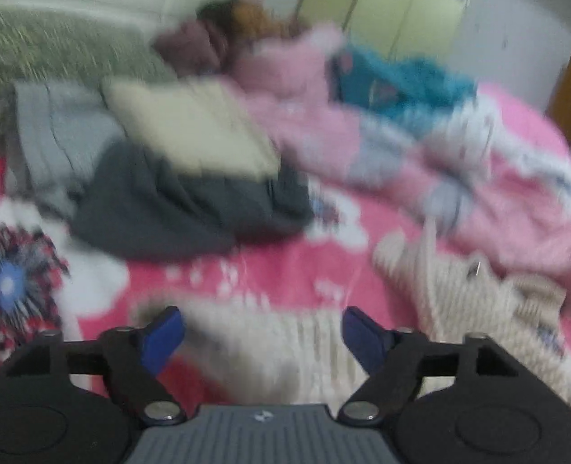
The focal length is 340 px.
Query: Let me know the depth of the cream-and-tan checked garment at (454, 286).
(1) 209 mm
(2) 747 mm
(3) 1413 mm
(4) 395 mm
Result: 4
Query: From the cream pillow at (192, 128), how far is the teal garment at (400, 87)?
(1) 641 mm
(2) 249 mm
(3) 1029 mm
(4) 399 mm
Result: 1
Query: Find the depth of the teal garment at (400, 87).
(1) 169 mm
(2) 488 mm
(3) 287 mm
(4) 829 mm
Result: 4
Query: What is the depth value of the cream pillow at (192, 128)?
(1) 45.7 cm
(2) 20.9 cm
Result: 1
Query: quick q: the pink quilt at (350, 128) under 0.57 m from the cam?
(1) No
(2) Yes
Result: 1
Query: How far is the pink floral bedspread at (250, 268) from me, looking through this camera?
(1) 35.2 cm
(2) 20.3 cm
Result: 1
